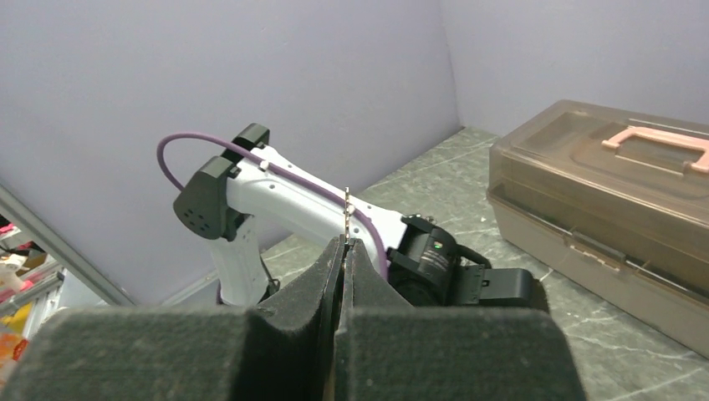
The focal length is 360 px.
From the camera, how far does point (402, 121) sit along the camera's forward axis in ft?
3.322

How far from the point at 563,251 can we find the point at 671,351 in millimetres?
175

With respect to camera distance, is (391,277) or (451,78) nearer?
(391,277)

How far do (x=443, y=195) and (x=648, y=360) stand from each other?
1.604 ft

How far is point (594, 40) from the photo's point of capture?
65.7cm

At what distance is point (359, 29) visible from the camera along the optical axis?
851 mm

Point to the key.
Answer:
(346, 209)

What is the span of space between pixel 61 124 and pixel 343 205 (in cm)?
60.6

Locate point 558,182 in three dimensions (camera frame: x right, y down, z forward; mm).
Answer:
(282, -23, 514)

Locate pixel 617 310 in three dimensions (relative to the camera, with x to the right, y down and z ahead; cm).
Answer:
(38.2, 16.6, 53.5)

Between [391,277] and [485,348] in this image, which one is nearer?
[485,348]

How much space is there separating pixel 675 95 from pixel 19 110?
1.096m

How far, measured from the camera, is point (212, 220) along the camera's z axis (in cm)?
38.5

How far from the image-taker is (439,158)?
1.003 m

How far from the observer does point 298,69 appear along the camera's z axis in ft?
2.677

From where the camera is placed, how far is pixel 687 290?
0.418m

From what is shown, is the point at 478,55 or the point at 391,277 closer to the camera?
the point at 391,277

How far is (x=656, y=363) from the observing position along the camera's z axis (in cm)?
46.7
